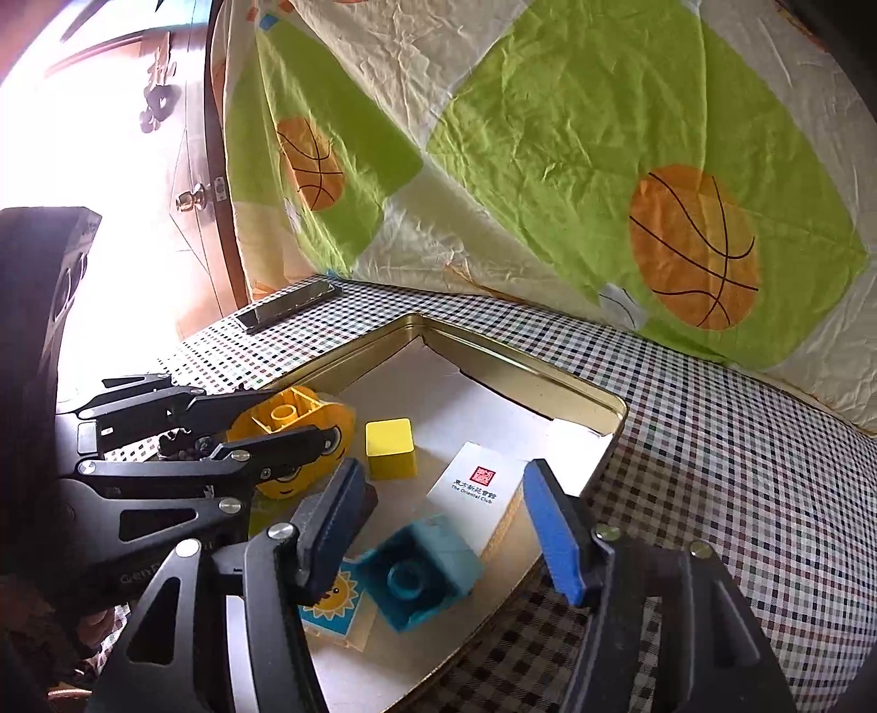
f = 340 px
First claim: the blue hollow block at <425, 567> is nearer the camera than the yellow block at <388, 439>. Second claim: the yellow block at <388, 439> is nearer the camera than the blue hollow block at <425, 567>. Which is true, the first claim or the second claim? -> the first claim
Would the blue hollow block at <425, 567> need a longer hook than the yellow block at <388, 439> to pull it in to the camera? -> no
